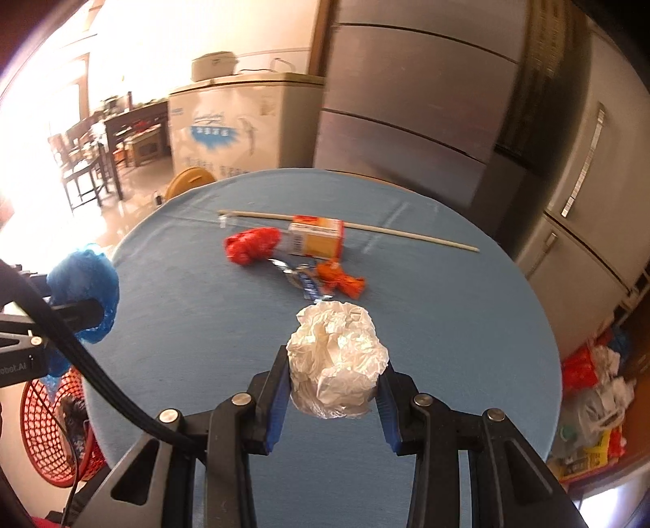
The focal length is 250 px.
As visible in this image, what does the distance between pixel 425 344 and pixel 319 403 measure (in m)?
0.254

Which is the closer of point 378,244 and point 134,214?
point 378,244

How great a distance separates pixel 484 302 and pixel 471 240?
0.210 meters

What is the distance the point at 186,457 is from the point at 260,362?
0.214 m

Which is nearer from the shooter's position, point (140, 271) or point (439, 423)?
point (439, 423)

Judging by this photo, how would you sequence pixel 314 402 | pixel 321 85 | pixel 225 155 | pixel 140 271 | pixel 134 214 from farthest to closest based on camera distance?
1. pixel 134 214
2. pixel 225 155
3. pixel 321 85
4. pixel 140 271
5. pixel 314 402

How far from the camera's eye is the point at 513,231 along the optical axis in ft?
2.711

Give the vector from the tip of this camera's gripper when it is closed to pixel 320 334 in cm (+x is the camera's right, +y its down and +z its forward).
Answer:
(-0.4, -1.7, -3.0)

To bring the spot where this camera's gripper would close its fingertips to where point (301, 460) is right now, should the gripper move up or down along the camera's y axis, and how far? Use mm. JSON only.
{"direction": "down", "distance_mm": 129}

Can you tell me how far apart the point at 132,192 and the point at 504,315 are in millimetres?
2726

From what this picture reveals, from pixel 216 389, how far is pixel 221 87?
4.362 feet

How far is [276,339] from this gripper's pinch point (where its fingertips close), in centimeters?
17.0

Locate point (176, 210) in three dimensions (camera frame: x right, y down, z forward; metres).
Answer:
(-0.329, -0.164, 0.446)

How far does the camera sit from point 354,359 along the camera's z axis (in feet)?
0.297

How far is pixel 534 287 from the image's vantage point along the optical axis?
24.63 inches

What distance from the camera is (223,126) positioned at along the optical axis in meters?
1.010

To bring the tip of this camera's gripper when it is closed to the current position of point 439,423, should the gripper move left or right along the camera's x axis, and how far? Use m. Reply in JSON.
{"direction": "right", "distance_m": 0.033}

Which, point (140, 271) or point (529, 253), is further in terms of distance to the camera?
point (529, 253)

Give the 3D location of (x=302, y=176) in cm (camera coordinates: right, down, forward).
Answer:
(-7.1, -29.3, 62.0)

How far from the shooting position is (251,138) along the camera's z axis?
98.3cm

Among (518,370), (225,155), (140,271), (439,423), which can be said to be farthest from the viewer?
(225,155)

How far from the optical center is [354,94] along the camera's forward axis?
1.998 ft

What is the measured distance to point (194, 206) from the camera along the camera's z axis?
0.464 metres

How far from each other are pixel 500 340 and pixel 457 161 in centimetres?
52.3

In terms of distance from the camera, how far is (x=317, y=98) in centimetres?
91.9

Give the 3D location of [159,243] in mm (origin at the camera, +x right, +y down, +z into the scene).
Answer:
(-306, -77, 371)

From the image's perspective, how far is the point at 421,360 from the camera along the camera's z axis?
0.290 m
